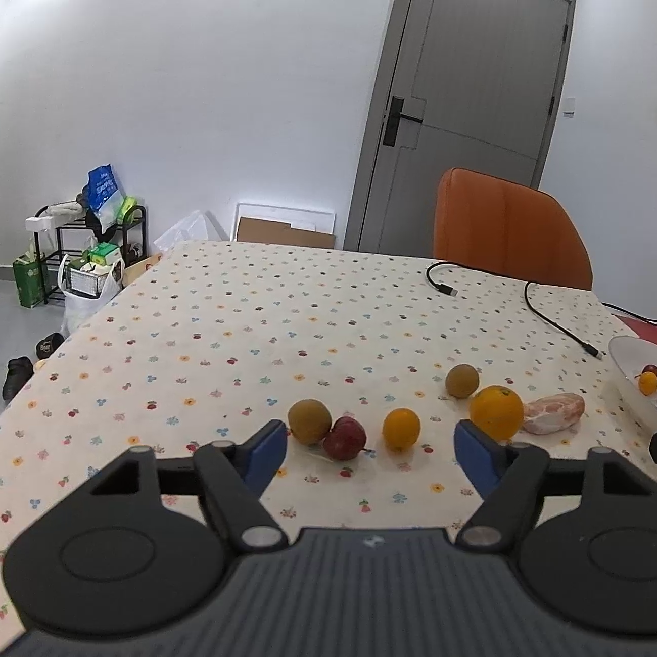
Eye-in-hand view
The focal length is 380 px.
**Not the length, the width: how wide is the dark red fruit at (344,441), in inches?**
0.8 inches

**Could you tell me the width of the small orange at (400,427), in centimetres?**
2.3 centimetres

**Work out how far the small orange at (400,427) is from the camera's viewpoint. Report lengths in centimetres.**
21.8 centimetres

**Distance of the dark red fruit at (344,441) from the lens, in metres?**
0.202 metres

